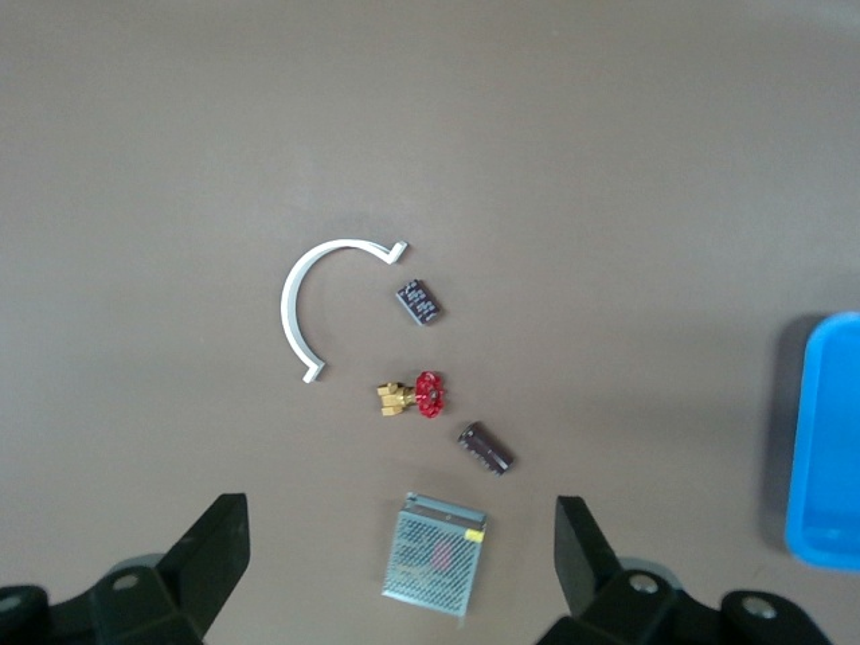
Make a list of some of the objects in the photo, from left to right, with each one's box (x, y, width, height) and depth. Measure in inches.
white curved plastic part: [281, 239, 127, 144], 24.2 in
black capacitor: [458, 422, 57, 54], 23.3 in
blue plastic tray: [786, 313, 74, 258], 21.9 in

